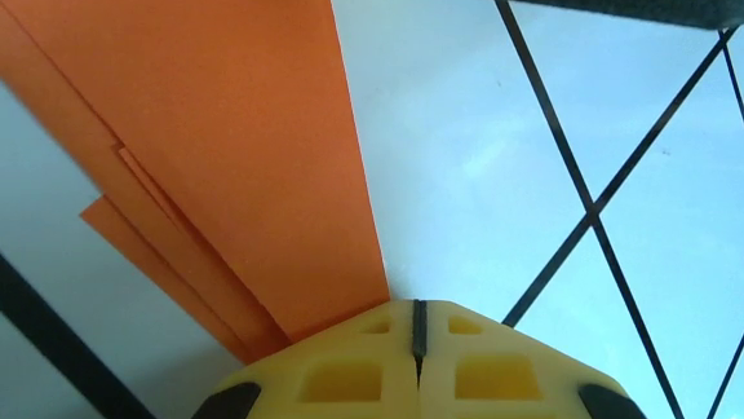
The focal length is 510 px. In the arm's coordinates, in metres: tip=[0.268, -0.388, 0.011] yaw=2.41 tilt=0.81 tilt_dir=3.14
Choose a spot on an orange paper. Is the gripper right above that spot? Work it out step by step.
Orange paper: pixel (202, 48)
Where the gripper would land: (404, 321)
Offset right in the image ≈ -0.038 m
Offset up in the image ≈ 0.047 m
Image right, in the arm's axes = (cos(yaw), sin(yaw)) = (cos(2.41), sin(2.41)) = (-0.744, 0.668)
Image up, in the arm's axes = (-sin(yaw), cos(yaw)) = (-0.668, -0.744)
Move = offset right * image right + offset up * image up = -0.038 * (-0.744, 0.668) + 0.047 * (-0.668, -0.744) = (-0.003, -0.060) m
New position = tip + move = (0.268, -0.388) + (-0.003, -0.060) = (0.265, -0.448) m
Length of the move = sqrt((-0.003)^2 + (-0.060)^2) = 0.060 m
Lined up (within 0.02 m)? 0.060 >= 0.02, so no
